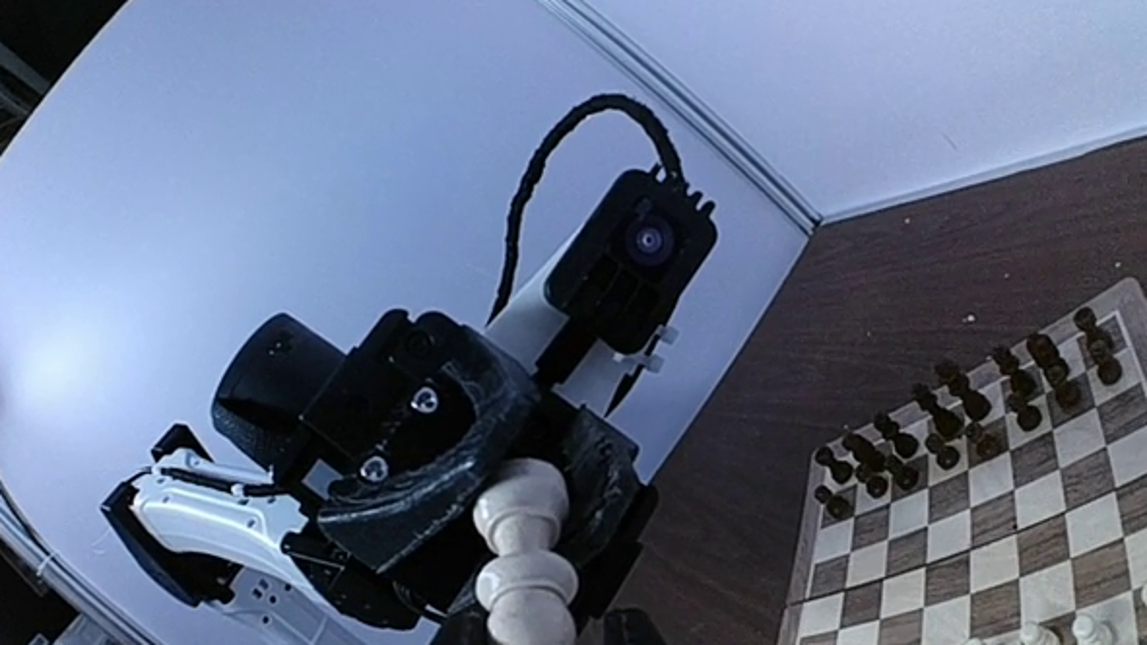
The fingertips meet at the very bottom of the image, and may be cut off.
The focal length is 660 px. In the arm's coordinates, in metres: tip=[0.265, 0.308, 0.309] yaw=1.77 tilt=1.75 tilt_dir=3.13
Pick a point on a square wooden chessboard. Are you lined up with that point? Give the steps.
Square wooden chessboard: pixel (1023, 535)
Going straight down, the gripper lands at: (546, 640)
Gap right in the picture ~ 0.089 m
Gap up in the picture ~ 0.168 m
Picture right, in the arm's axes = (cos(yaw), sin(yaw)) = (cos(1.77), sin(1.77)) = (-0.198, 0.980)
Picture up, in the arm's axes = (-sin(yaw), cos(yaw)) = (-0.980, -0.198)
Move = gap right * picture right + gap up * picture up = 0.089 * (-0.198, 0.980) + 0.168 * (-0.980, -0.198) = (-0.182, 0.054) m
Goal = tip + move = (0.265, 0.308) + (-0.182, 0.054) = (0.083, 0.362) m
Distance to move = sqrt((-0.182)**2 + 0.054**2) = 0.190 m
Lined up (within 0.02 m)? 0.190 >= 0.02, so no
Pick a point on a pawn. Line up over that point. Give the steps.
Pawn: pixel (1027, 414)
Going straight down, the gripper lands at: (546, 640)
Gap right in the picture ~ 0.148 m
Gap up in the picture ~ 0.216 m
Picture right, in the arm's axes = (cos(yaw), sin(yaw)) = (cos(1.77), sin(1.77)) = (-0.198, 0.980)
Picture up, in the arm's axes = (-sin(yaw), cos(yaw)) = (-0.980, -0.198)
Move = gap right * picture right + gap up * picture up = 0.148 * (-0.198, 0.980) + 0.216 * (-0.980, -0.198) = (-0.241, 0.102) m
Goal = tip + move = (0.265, 0.308) + (-0.241, 0.102) = (0.024, 0.410) m
Distance to move = sqrt((-0.241)**2 + 0.102**2) = 0.262 m
Lined up before moving (within 0.02 m)? 0.262 >= 0.02, so no
